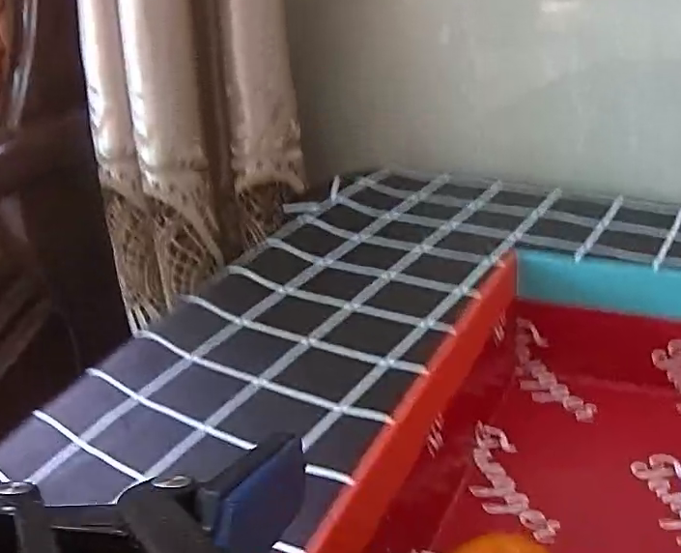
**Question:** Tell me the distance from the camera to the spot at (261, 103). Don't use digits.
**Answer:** five hundred fifty-four millimetres

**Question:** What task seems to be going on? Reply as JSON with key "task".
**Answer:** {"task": "possibly picking up or placing a round orange item in a red tray"}

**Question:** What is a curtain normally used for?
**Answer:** It is used to cover a window or doorway, for privacy or to block light.

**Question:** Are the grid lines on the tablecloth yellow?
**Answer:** No, the grid lines are white.

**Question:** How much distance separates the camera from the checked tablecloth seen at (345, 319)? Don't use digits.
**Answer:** three hundred sixty-nine millimetres

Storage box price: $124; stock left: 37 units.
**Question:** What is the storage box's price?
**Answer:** $124

